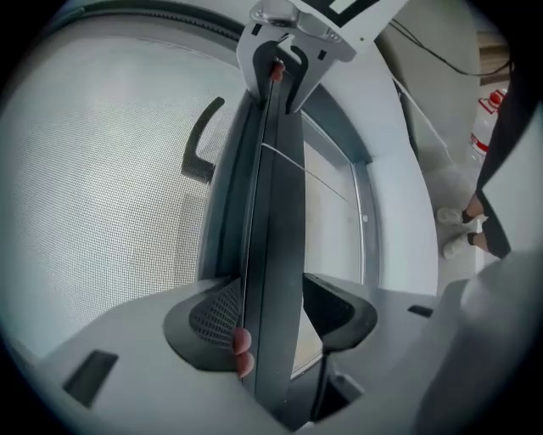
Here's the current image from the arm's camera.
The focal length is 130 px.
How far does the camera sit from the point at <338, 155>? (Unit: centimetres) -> Maybe 60.2 centimeters.
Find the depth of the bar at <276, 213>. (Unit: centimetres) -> That's 14.5 centimeters.
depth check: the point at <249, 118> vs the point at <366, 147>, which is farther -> I'd go with the point at <366, 147>.
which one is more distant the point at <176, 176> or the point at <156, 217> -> My answer is the point at <176, 176>.
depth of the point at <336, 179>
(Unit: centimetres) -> Estimated at 53.2 centimeters.
